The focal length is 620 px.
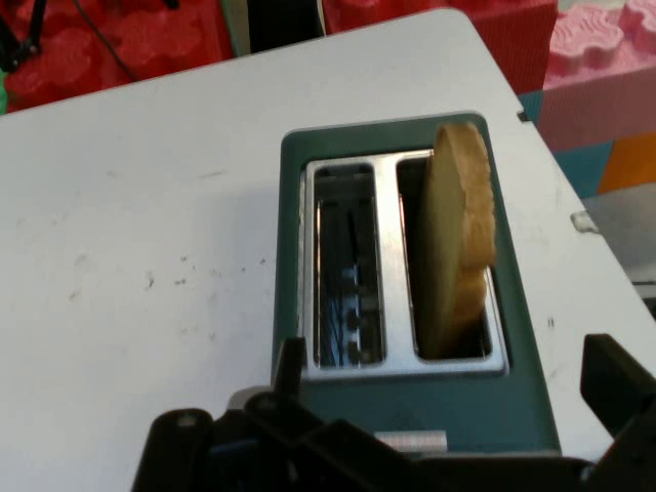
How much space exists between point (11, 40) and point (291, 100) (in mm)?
422

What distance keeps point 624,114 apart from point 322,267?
0.88m

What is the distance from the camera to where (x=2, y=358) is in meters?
0.52

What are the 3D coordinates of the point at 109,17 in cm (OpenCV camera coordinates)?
(-30.9, -32.1, 88.1)

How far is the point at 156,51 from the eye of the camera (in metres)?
0.81

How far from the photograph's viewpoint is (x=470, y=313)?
29.8cm

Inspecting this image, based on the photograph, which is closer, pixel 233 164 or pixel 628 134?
pixel 233 164

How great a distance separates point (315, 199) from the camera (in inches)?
14.47

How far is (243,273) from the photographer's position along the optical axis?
1.746 feet

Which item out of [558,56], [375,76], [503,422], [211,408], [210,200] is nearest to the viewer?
[503,422]

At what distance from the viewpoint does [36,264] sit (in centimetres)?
57.0

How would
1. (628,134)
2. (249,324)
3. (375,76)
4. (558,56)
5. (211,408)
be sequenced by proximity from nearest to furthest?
1. (211,408)
2. (249,324)
3. (375,76)
4. (558,56)
5. (628,134)

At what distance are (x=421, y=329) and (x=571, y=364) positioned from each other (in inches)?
5.84

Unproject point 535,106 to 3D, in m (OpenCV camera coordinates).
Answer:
(0.327, -0.221, 0.987)

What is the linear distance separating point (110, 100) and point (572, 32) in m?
0.71

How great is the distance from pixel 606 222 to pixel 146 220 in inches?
36.58

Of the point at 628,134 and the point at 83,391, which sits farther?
the point at 628,134

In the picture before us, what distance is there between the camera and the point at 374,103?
25.06 inches

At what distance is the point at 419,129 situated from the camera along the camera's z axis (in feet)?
1.24

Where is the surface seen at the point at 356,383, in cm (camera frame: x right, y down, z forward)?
(1.3, 6.4, 28.4)

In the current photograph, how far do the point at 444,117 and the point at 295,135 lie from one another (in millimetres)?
93

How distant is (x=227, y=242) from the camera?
55.5 cm

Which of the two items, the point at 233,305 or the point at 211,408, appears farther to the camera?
the point at 233,305
